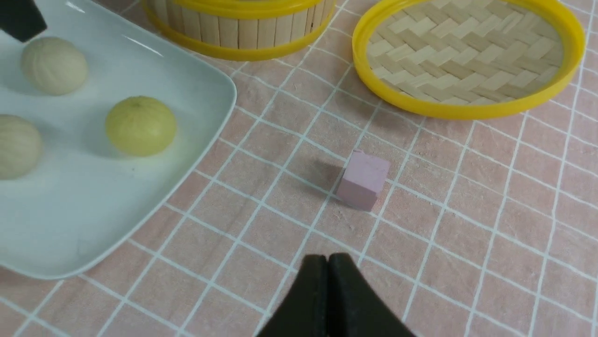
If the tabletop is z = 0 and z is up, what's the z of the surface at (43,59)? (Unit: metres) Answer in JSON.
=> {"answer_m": 0.039}
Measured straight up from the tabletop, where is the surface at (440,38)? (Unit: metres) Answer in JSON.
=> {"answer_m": 0.022}
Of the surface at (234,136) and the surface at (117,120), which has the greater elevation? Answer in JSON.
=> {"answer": "surface at (117,120)"}
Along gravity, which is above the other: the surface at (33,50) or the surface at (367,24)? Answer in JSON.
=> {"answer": "surface at (33,50)"}
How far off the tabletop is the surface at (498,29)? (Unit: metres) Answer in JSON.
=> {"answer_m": 0.043}
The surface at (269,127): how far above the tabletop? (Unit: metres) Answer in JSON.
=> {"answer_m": 0.000}
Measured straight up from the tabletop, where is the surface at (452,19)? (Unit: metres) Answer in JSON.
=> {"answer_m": 0.030}
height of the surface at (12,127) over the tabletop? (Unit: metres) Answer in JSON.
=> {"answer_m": 0.037}
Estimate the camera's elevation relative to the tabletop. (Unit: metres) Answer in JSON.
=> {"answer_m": 0.334}
